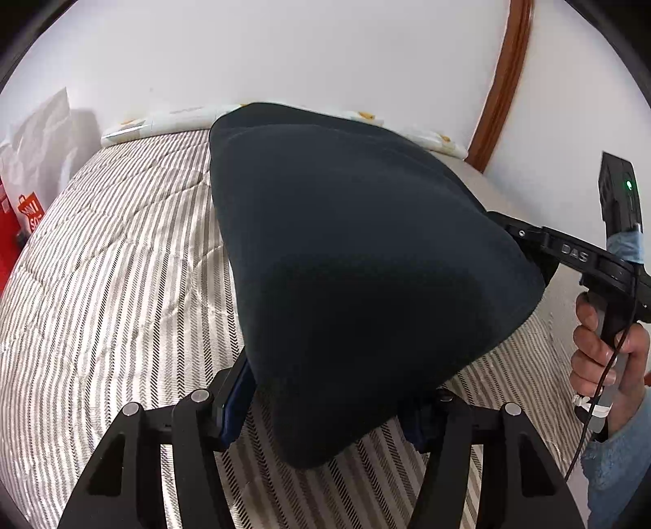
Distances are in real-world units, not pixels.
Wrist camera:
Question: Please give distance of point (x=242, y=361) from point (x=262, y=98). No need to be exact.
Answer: 44 centimetres

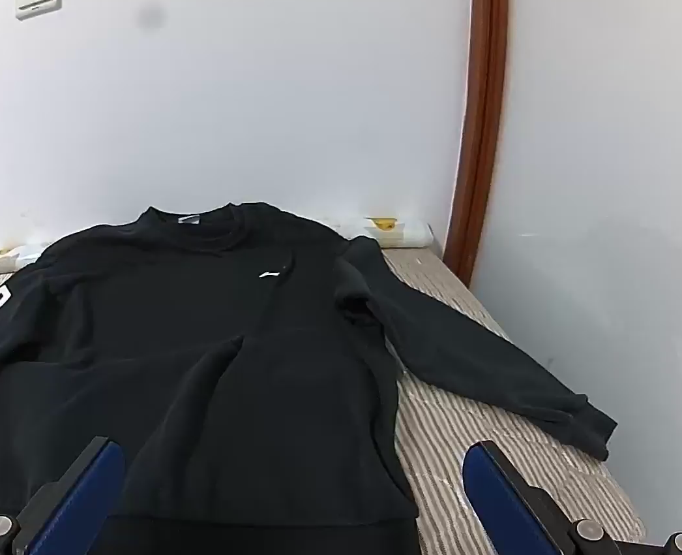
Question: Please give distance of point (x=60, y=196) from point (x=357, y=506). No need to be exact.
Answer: 72 centimetres

